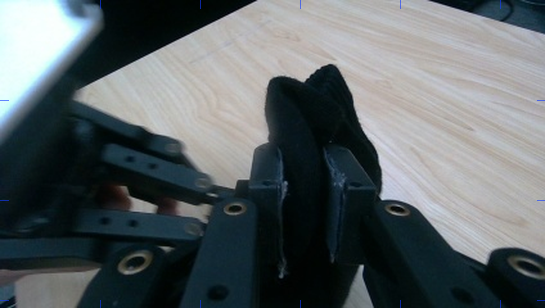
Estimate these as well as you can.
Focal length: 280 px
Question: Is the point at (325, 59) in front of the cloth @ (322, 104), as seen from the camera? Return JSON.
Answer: {"result": false}

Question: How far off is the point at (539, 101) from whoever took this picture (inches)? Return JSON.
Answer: {"result_in": 10.7}

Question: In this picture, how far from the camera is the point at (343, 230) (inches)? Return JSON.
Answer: {"result_in": 3.1}

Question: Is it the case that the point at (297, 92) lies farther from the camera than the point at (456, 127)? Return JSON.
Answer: {"result": false}

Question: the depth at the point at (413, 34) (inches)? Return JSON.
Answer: {"result_in": 14.6}

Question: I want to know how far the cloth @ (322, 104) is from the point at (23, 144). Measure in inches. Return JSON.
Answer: {"result_in": 4.1}

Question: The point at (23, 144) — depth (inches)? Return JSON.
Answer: {"result_in": 3.8}

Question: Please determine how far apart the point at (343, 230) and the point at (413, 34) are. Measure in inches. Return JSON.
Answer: {"result_in": 15.1}

